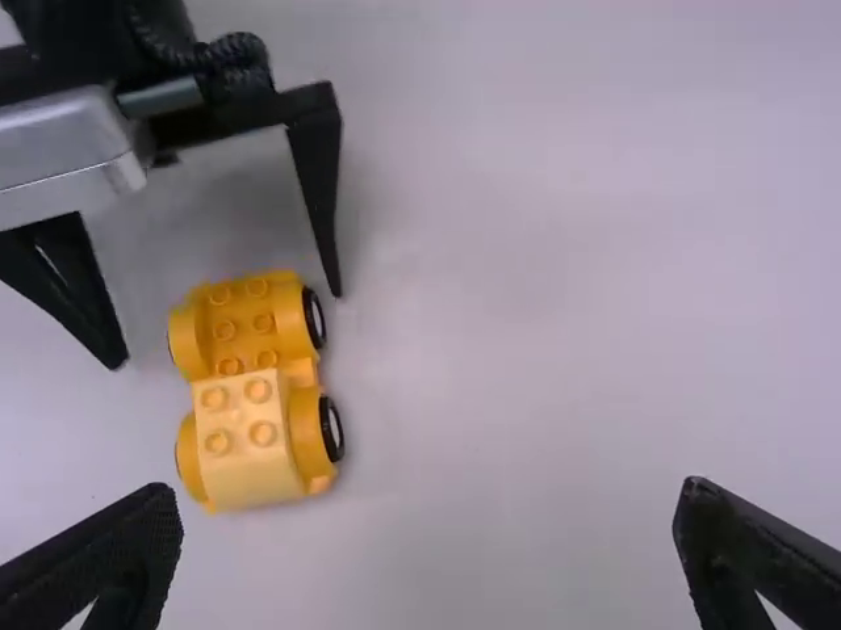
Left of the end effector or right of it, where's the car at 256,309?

left

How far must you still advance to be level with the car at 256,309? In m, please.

approx. 0.116 m

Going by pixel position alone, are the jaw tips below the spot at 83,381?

yes

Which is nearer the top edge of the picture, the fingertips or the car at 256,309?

the car at 256,309

